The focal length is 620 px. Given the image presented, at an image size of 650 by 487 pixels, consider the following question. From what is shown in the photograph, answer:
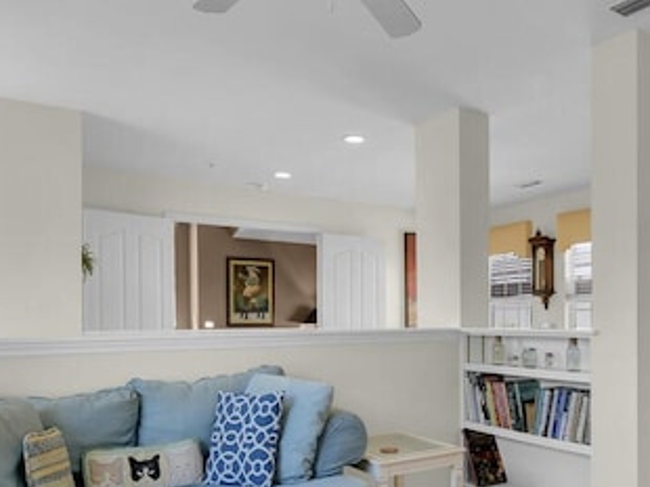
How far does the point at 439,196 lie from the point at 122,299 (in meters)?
3.22

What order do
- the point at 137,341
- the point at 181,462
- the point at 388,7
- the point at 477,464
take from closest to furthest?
the point at 388,7, the point at 181,462, the point at 137,341, the point at 477,464

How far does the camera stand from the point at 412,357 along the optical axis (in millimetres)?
3732

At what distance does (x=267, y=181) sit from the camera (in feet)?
21.1

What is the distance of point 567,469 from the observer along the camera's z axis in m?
3.26

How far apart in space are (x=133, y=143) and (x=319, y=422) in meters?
3.24

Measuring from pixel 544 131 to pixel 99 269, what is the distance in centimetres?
396

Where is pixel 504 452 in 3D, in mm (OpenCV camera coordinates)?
(1147, 1335, 3720)

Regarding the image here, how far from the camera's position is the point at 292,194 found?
6969mm

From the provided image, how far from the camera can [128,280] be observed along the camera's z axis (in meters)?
6.06

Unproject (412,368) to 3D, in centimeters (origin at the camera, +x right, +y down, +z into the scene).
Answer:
(54, 77, 372)

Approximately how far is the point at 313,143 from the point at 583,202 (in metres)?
2.76

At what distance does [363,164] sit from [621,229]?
3.07 m

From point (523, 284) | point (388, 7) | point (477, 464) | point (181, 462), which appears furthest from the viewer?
point (523, 284)

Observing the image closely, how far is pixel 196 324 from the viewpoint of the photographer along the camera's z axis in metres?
6.93

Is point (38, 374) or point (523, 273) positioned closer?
point (38, 374)

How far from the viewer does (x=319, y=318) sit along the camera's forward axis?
6.82 meters

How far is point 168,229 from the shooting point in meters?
6.33

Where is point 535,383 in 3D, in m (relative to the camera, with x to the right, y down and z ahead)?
(1.23, 0.81, 3.39)

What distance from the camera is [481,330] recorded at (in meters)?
3.74

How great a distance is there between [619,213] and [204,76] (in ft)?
7.85

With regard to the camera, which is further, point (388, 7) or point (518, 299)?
point (518, 299)

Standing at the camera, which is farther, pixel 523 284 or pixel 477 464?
pixel 523 284
